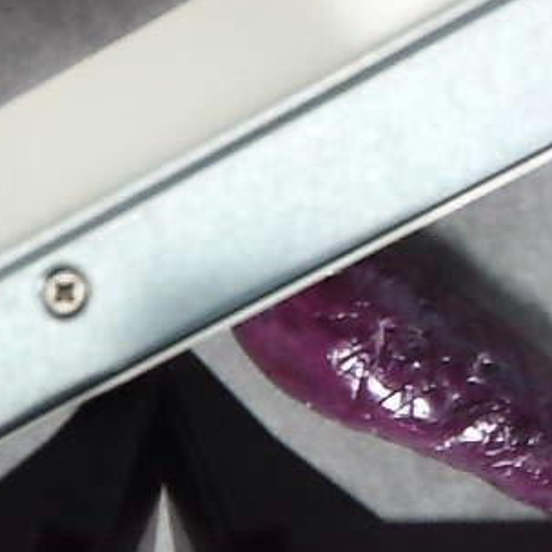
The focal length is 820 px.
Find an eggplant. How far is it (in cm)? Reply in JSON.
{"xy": [384, 349], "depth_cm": 19.4}
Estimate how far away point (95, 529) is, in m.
0.077
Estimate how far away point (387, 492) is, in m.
0.244
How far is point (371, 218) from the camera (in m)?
0.103
